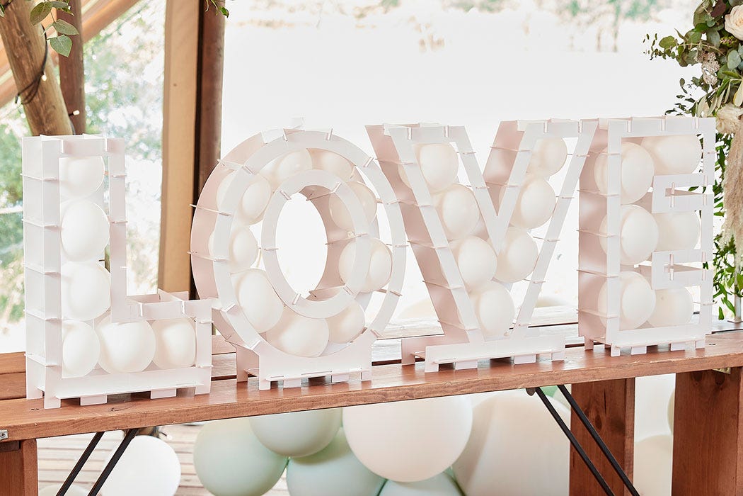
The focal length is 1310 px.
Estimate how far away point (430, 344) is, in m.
2.50
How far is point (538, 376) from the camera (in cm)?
244.0
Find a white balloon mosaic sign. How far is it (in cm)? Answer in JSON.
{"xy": [372, 246], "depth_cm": 240.3}
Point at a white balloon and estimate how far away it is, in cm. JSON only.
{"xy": [409, 435], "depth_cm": 303.3}
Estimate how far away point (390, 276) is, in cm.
242.0
